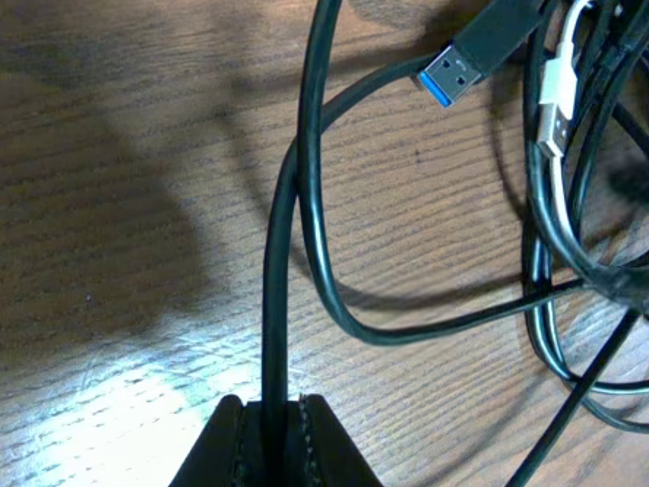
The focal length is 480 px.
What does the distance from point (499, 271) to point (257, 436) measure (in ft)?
0.395

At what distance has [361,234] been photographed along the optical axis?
0.140 meters

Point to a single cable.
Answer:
(276, 280)

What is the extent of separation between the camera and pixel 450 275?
6.33 inches

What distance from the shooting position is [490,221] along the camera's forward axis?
0.168 metres

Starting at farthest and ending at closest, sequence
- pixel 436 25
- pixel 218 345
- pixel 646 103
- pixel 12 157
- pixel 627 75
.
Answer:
pixel 646 103
pixel 627 75
pixel 436 25
pixel 218 345
pixel 12 157

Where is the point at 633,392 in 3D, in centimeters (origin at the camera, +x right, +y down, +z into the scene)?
(13.1, 6.4, 21.5)

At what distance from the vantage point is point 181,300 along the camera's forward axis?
11.3cm

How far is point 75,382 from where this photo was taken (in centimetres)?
10.2

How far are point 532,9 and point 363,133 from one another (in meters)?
0.062

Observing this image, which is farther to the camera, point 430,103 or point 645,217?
point 645,217

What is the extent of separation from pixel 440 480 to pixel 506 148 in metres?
0.118

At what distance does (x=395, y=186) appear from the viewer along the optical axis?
0.472 ft

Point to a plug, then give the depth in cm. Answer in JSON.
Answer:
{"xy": [472, 60], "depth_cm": 13.8}

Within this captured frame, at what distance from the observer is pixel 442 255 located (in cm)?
15.8

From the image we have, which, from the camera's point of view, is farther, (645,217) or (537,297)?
(645,217)

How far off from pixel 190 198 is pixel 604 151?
16.4 centimetres

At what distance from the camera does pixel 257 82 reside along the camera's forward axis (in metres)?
0.117

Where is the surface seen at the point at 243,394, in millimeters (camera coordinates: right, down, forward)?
(-22, 40, 125)
